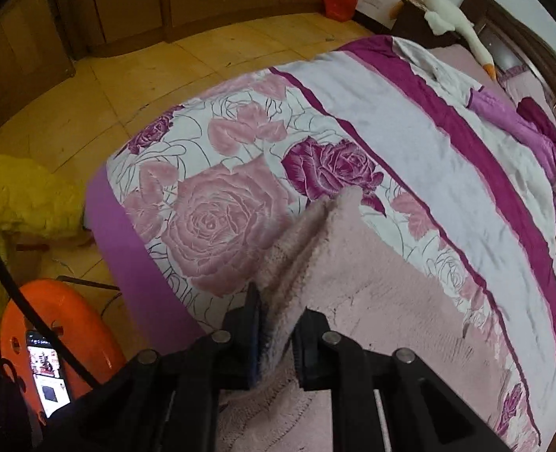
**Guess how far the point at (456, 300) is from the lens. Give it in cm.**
Around 23.4 centimetres.

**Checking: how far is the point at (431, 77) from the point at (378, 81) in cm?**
Around 26.2 centimetres.

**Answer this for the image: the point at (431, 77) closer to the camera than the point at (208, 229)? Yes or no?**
No.

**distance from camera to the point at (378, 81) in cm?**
Around 36.4 centimetres.

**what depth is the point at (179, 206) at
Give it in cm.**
Around 22.0 centimetres.

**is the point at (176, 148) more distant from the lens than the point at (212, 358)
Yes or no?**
Yes.

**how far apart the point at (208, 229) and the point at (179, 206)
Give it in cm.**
Around 3.8 centimetres.

